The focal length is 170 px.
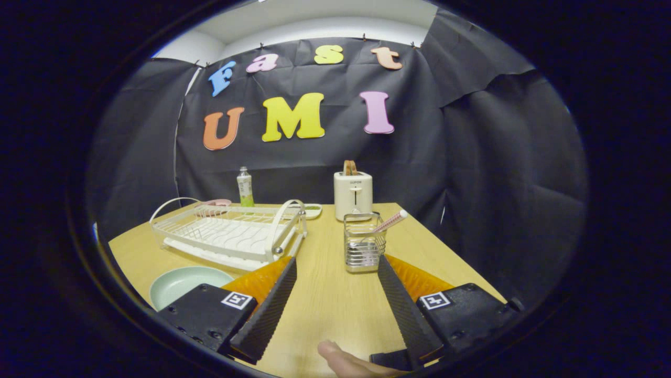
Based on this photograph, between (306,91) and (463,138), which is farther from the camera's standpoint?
(306,91)

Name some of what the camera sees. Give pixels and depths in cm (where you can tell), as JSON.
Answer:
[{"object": "worktop", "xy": [335, 299], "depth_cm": 18.9}, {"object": "plate", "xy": [184, 283]}, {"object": "basket", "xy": [363, 247]}]

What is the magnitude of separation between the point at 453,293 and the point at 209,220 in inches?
26.58

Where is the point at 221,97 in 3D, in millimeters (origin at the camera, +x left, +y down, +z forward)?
(792, -732, 714)

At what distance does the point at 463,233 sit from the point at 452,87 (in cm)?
90.3

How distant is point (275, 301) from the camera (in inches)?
3.09

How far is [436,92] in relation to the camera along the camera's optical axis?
2.386 feet

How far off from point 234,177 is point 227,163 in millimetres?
113

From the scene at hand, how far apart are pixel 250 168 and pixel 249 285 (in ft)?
2.89

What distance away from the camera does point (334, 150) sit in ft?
2.73

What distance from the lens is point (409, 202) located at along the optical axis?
88.0 cm

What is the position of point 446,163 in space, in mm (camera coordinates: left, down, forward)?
(-609, -199, 814)

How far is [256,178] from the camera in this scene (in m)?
0.83

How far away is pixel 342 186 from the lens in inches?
20.46

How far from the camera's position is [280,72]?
2.390ft

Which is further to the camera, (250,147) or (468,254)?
(250,147)

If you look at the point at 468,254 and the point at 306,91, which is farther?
the point at 306,91

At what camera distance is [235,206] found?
739mm
